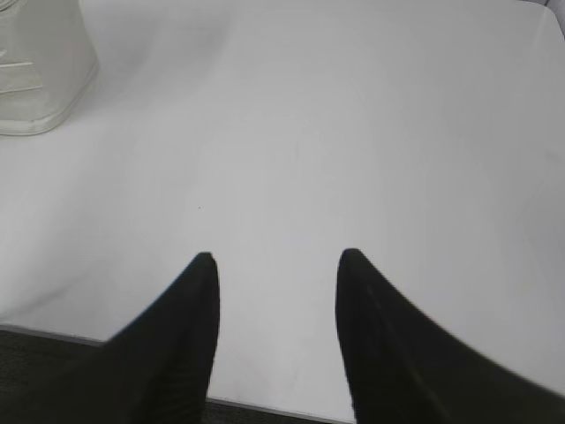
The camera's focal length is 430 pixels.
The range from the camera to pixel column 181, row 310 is 9 cm.
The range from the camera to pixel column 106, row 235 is 34 cm.
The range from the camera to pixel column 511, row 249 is 34 cm.
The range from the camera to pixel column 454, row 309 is 31 cm.
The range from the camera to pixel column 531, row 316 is 31 cm.
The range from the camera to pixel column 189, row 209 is 36 cm.
